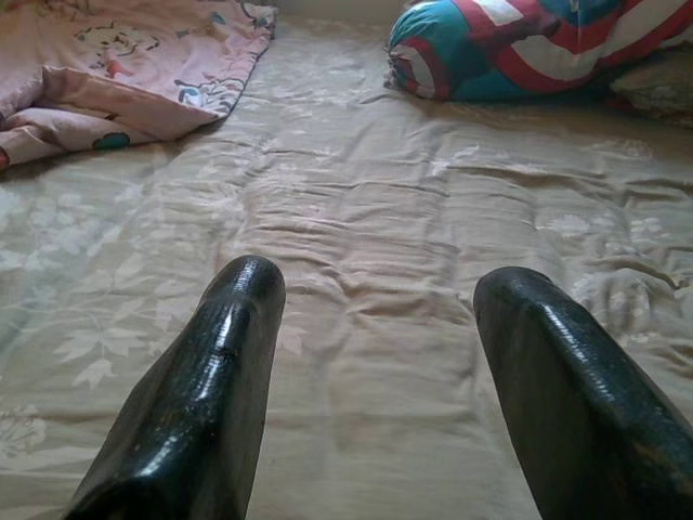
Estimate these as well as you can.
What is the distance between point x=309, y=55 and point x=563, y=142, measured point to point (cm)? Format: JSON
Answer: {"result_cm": 47.7}
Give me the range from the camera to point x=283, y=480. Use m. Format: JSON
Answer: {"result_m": 0.251}
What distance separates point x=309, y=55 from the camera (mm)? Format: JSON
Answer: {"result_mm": 814}
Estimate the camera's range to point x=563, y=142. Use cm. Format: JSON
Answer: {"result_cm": 62.5}
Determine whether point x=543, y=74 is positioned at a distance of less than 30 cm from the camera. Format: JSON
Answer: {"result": false}
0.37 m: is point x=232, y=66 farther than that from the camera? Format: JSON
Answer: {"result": true}
